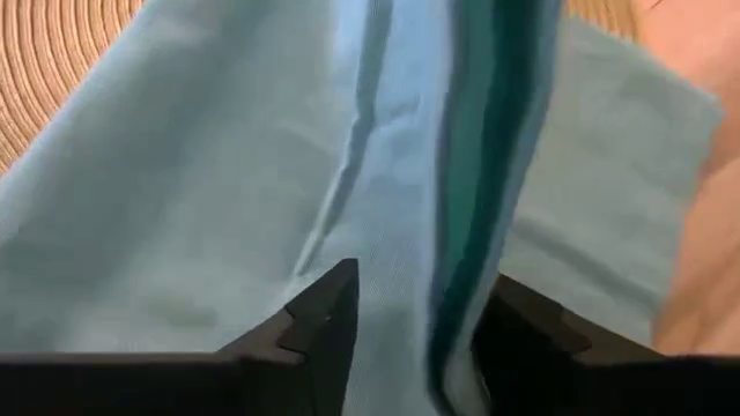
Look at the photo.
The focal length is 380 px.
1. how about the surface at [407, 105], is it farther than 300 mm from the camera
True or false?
false
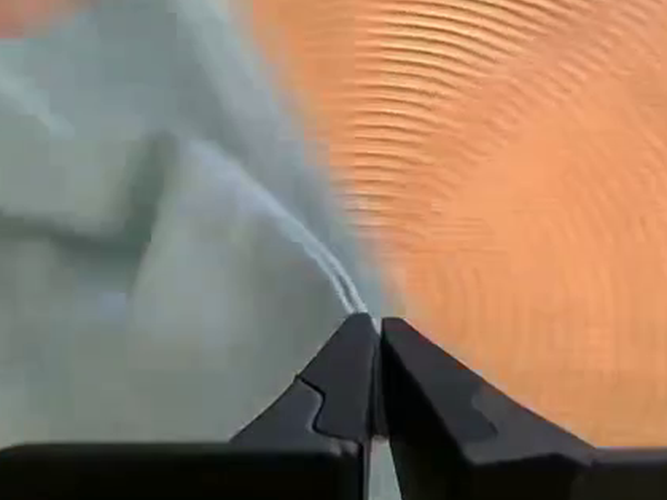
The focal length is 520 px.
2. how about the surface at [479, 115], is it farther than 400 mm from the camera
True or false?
false
